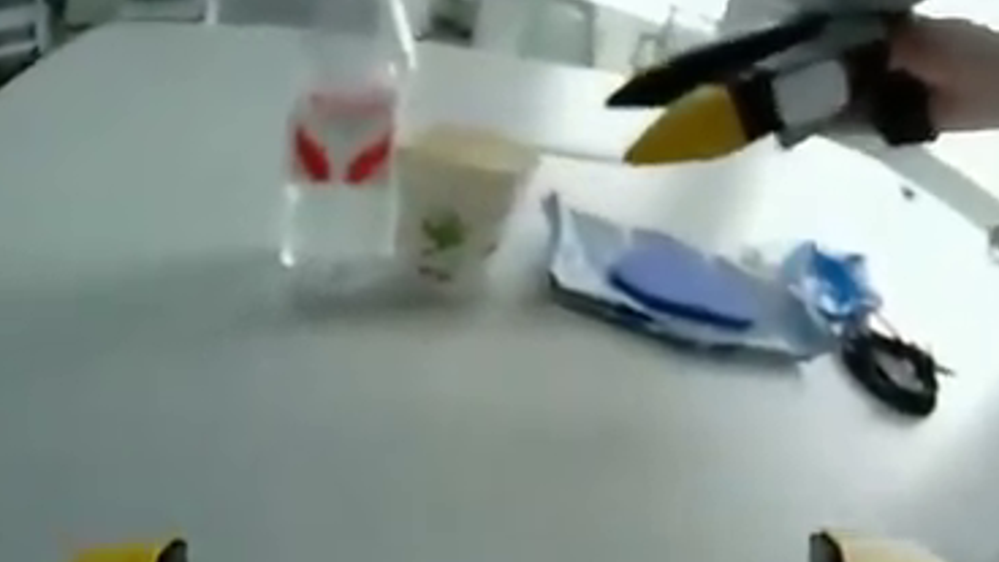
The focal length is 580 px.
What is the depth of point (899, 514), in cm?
24.0
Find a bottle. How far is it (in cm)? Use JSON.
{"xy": [337, 199], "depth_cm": 26.1}
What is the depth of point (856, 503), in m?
0.24
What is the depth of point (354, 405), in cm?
23.4
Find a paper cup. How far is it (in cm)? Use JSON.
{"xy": [460, 175], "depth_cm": 26.5}
